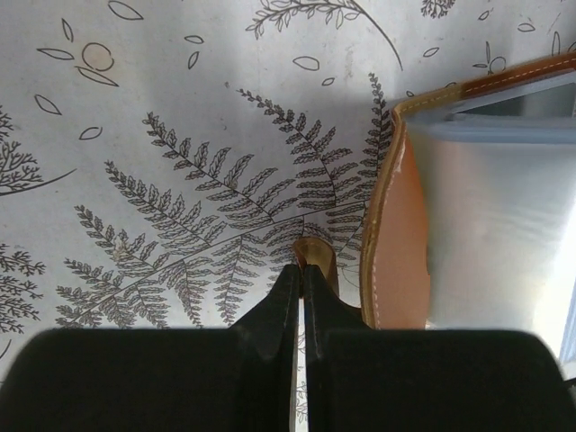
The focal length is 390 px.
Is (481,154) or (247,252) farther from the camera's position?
(247,252)

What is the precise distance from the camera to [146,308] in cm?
15.0

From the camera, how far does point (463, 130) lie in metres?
0.11

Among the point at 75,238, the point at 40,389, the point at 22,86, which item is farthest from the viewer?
the point at 75,238

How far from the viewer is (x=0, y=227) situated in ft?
0.40

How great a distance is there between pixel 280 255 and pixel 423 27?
0.312ft

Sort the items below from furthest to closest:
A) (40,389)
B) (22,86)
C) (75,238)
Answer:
(75,238) → (22,86) → (40,389)

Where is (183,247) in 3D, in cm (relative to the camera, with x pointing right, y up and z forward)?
(-3.7, -1.1, 14.1)

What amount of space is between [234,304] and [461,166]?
3.99 inches

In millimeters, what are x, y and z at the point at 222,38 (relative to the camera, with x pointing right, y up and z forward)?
(-18, 50, 111)

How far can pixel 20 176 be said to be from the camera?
0.382 feet

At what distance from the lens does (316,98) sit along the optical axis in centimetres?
12.6

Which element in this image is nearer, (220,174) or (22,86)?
(22,86)

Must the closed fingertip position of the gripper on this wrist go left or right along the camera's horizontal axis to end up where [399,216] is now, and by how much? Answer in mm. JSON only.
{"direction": "right", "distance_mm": 31}

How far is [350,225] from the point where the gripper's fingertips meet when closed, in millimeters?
26

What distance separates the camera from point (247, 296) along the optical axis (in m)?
0.16

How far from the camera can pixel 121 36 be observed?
0.345 ft

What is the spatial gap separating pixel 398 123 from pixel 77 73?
96 mm

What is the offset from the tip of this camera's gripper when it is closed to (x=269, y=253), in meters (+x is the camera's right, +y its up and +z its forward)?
(-0.013, 0.006, 0.003)

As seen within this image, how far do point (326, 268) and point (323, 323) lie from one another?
0.228 ft

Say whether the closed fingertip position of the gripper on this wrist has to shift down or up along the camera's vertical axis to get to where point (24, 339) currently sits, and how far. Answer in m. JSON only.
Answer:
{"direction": "down", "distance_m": 0.025}

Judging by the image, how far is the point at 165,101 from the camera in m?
0.12

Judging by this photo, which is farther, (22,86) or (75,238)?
(75,238)

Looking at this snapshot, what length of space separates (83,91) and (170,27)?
30 millimetres

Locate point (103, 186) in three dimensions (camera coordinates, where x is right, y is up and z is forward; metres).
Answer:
(-0.057, 0.009, 0.124)

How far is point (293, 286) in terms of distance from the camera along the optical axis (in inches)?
4.54

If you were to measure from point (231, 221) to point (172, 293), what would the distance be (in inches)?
1.48
